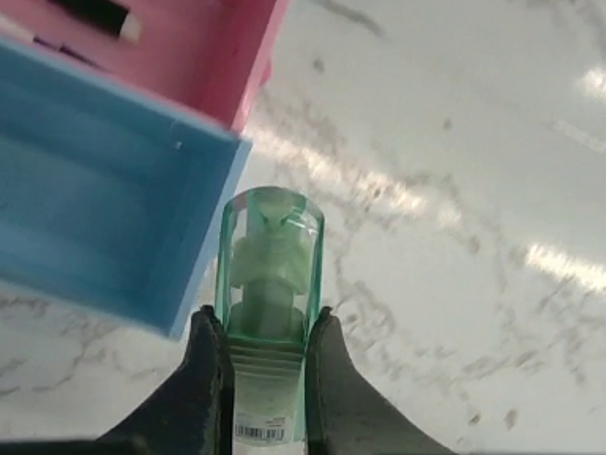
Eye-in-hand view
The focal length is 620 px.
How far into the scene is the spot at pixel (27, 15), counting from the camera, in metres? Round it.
about 0.26 m
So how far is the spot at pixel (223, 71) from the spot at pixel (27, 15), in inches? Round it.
about 3 in
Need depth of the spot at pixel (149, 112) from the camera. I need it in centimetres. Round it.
about 22 cm
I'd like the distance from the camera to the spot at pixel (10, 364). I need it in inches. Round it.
about 10 in
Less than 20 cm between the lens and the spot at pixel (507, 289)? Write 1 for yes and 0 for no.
0
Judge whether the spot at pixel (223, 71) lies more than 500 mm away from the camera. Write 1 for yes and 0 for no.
0
